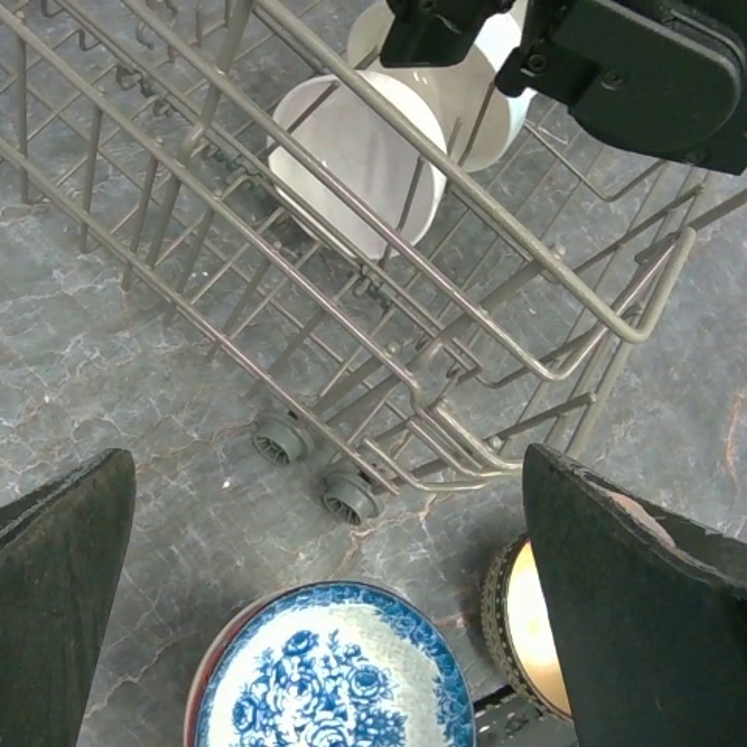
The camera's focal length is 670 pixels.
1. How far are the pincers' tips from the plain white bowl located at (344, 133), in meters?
0.270
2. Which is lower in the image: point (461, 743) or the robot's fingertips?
point (461, 743)
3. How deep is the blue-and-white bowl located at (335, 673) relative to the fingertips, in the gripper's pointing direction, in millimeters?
11
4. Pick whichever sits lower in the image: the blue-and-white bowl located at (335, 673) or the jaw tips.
the blue-and-white bowl located at (335, 673)
